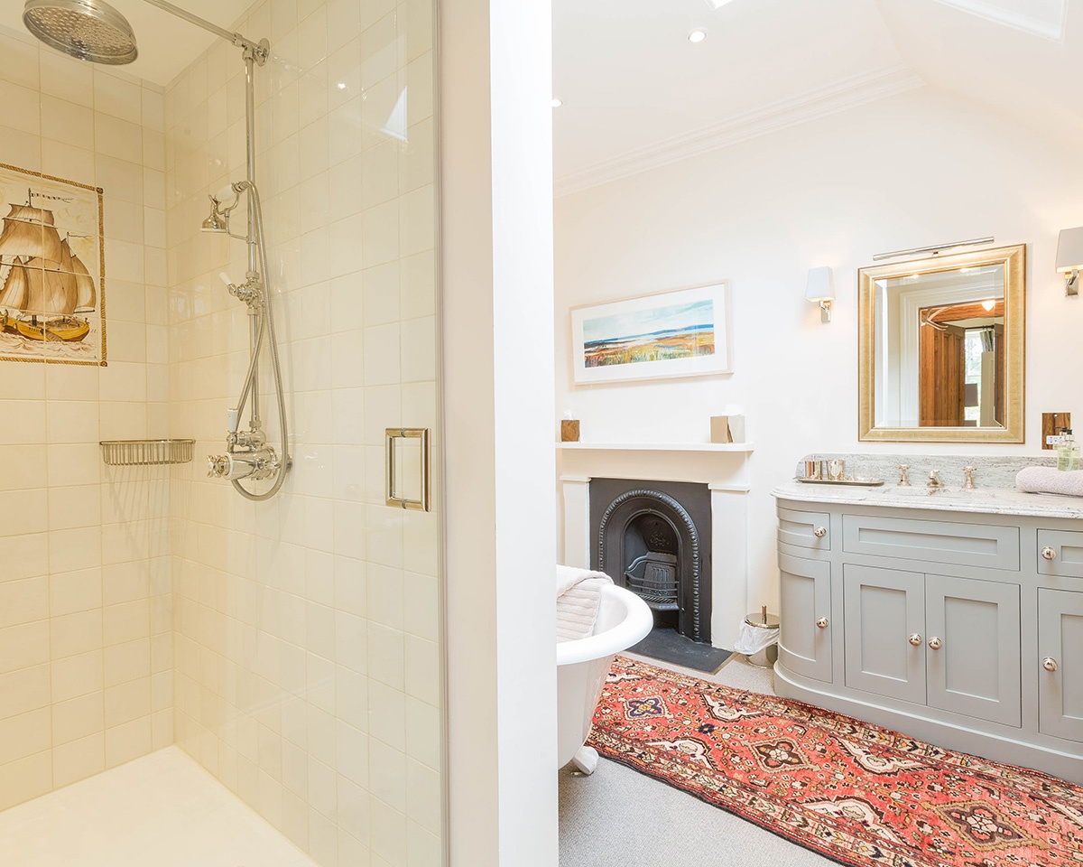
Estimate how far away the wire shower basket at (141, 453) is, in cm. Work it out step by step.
Edge pixels: (101, 453), (193, 450)
Physical span ≈ 25.4 cm
Span in pixels = √((193 - 101)² + (453 - 450)²) = 92 px
Focal length ≈ 570 px
Depth = focal length × physical span / span in pixels = 570 × 25.4 / 92 = 157.4 cm
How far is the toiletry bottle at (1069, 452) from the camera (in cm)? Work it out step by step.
Edge pixels: (1067, 428), (1067, 471)
Physical span ≈ 16.7 cm
Span in pixels = 471 - 428 = 43 px
Depth = focal length × physical span / span in pixels = 570 × 16.7 / 43 = 221.4 cm
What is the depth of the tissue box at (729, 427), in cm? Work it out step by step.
Edge pixels: (710, 429), (745, 429)
Physical span ≈ 18.9 cm
Span in pixels = 745 - 710 = 35 px
Depth = focal length × physical span / span in pixels = 570 × 18.9 / 35 = 307.8 cm
